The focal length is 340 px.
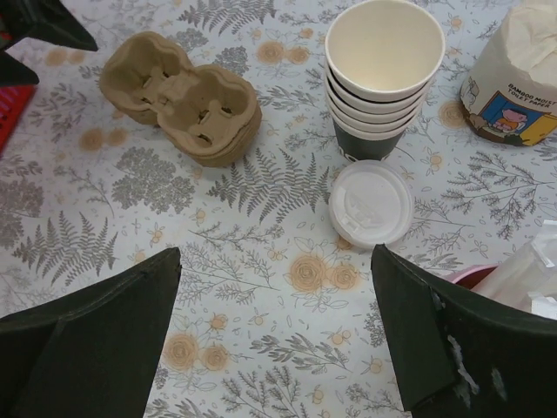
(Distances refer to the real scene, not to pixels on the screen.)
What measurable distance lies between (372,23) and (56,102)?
1.602 ft

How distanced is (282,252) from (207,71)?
0.23 meters

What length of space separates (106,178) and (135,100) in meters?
0.12

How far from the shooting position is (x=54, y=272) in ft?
1.46

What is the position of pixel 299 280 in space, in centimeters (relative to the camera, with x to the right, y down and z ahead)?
(2.4, 7.8, 39.2)

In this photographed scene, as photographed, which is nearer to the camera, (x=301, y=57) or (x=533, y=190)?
(x=533, y=190)

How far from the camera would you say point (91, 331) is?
0.08m

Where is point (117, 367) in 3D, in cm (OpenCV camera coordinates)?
(-4.4, 4.2, 9.2)

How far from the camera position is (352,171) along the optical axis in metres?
0.37

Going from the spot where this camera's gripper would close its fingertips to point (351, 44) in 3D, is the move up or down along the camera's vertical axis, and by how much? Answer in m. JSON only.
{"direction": "up", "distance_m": 0.165}

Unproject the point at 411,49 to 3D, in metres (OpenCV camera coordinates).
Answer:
(0.112, -0.139, 0.287)

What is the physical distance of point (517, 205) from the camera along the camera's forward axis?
1.231 feet

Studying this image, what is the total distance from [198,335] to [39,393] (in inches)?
13.74

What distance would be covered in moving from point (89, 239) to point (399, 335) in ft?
1.46

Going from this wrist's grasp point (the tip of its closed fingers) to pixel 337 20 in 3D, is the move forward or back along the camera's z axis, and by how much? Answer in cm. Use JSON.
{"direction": "forward", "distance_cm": 12.1}

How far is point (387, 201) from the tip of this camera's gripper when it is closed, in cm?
25.3

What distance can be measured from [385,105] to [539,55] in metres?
0.16

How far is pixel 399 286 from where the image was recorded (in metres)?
0.12

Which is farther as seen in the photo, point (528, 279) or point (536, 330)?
point (528, 279)

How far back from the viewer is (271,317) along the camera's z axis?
386 millimetres

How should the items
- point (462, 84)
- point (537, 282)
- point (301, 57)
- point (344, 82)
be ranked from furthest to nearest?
point (301, 57)
point (462, 84)
point (344, 82)
point (537, 282)

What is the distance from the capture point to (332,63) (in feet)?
0.85

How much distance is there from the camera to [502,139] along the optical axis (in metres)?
0.38

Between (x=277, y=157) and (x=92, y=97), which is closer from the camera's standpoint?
(x=277, y=157)

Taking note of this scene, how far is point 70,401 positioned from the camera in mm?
73

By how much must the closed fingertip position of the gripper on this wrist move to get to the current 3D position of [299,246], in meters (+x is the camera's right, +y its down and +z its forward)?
(0.026, 0.020, 0.254)

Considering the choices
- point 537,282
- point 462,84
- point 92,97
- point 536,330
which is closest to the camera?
point 536,330
